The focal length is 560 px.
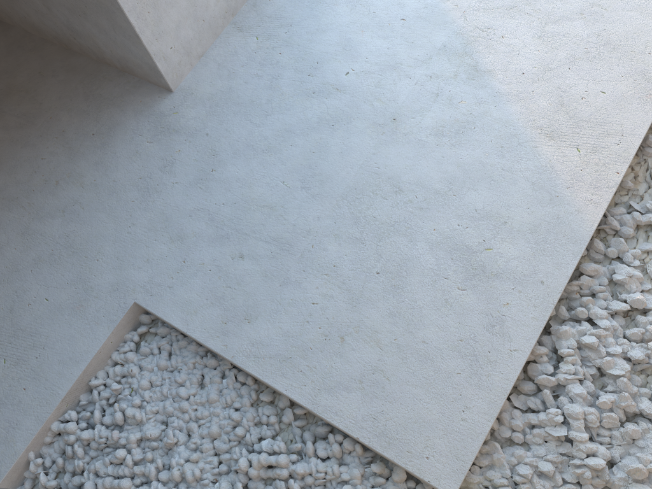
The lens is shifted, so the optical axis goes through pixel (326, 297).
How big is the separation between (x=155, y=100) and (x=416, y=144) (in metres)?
1.07

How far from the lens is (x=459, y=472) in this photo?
4.96 ft

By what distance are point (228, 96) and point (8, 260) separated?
103cm

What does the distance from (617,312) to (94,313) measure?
1686 millimetres

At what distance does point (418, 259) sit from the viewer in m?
1.77

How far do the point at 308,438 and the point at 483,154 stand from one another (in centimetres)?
109

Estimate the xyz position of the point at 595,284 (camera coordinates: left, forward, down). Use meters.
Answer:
(-0.82, 1.72, -0.04)

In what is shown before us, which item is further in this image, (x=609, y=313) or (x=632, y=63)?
(x=632, y=63)

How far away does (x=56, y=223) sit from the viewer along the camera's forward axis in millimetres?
2101

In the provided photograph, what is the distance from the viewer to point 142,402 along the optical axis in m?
1.85

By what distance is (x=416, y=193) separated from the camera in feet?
6.11

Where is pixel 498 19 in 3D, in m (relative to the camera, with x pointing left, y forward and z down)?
(-0.64, 2.08, -1.03)

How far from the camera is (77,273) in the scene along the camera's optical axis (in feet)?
6.55

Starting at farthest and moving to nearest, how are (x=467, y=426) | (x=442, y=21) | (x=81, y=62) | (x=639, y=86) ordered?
1. (x=81, y=62)
2. (x=442, y=21)
3. (x=639, y=86)
4. (x=467, y=426)

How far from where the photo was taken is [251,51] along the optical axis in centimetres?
225

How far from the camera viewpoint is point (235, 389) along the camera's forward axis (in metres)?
1.82

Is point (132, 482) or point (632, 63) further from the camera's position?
point (632, 63)

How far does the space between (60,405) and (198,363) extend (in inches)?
18.2

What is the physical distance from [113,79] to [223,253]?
1018 millimetres

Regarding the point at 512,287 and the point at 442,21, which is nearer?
the point at 512,287

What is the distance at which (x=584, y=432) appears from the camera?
1538 millimetres

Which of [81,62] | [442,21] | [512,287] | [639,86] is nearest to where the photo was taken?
[512,287]

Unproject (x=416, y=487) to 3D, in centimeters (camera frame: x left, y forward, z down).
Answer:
(-26, 160, 54)
